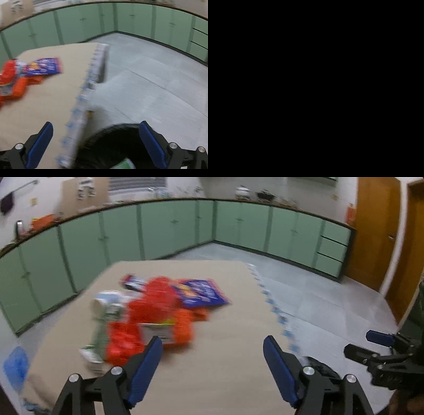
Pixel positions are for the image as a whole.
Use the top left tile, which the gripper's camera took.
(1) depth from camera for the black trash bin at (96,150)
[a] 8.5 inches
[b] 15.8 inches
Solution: [b] 15.8 inches
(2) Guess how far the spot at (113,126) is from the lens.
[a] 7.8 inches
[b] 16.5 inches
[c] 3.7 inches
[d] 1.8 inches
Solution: [b] 16.5 inches
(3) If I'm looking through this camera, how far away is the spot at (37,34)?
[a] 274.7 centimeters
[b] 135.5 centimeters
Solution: [b] 135.5 centimeters
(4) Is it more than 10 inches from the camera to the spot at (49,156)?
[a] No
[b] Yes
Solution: [a] No
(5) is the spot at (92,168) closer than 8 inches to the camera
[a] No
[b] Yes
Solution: [a] No
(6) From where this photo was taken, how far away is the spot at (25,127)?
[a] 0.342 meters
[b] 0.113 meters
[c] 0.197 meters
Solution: [c] 0.197 meters
